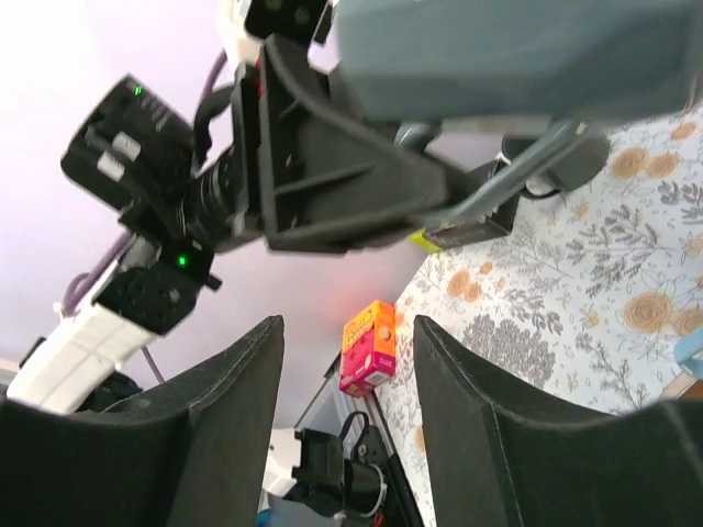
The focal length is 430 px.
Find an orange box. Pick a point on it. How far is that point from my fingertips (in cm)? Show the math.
Where the fingertips would meet: at (347, 323), depth ≈ 14.9 cm
Orange box: at (367, 365), depth ≈ 68.4 cm
Forward = object depth − fingertip depth = 68.4 − 14.9 = 53.5 cm
Right of the fingertips ≈ 2.6 cm
Down from the fingertips ≈ 13.4 cm
Straight-line distance = √(forward² + right² + down²) = √(53.5² + 2.6² + 13.4²) = 55.2 cm
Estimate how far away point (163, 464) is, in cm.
5.5
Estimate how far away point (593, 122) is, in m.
0.112
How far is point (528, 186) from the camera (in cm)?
59.8
